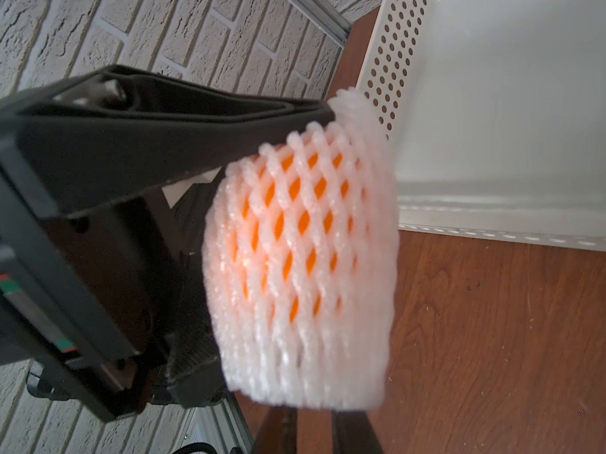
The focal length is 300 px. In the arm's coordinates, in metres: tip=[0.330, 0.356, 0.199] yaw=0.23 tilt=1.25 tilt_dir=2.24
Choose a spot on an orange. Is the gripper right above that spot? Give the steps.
Orange: at (296, 215)
Going straight down, the gripper lands at: (549, 411)
Offset right in the picture ≈ 0.032 m, ignoring height (the point only appears left of the landing spot because of the viewpoint)
Offset up in the picture ≈ 0.033 m
Picture right, in the arm's axes = (cos(yaw), sin(yaw)) = (cos(0.23), sin(0.23)) = (0.974, 0.228)
Picture up, in the arm's axes = (-sin(yaw), cos(yaw)) = (-0.228, 0.974)
Move = offset right × picture right + offset up × picture up = 0.032 × (0.974, 0.228) + 0.033 × (-0.228, 0.974) = (0.024, 0.039) m
Goal = tip + move = (0.330, 0.356) + (0.024, 0.039) = (0.354, 0.395) m
Length of the move = √(0.024² + 0.039²) = 0.046 m
Lined up (within 0.02 m)? 0.046 ≥ 0.02, so no
